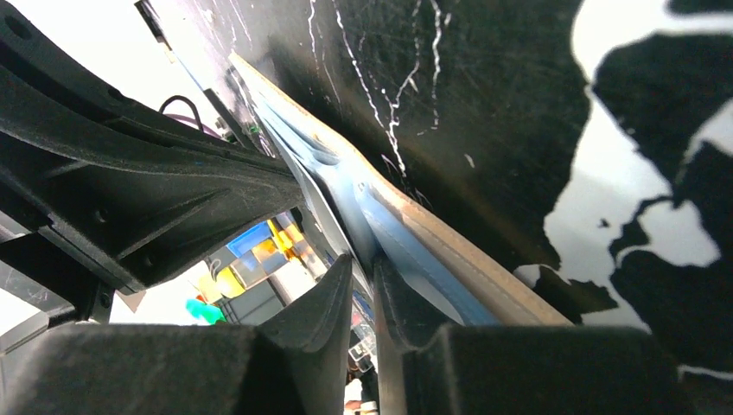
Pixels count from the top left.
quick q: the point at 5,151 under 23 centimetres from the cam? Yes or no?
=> yes
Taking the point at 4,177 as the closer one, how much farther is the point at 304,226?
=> The point at 304,226 sits 27.9 centimetres further back.
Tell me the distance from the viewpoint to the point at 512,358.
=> Depth: 3.2 centimetres.
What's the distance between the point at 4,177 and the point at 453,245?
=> My estimate is 12.8 centimetres.
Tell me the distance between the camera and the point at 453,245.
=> That's 7.8 centimetres.
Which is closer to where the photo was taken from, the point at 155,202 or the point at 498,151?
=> The point at 498,151.
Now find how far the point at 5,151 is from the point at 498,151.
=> Roughly 13.4 centimetres.
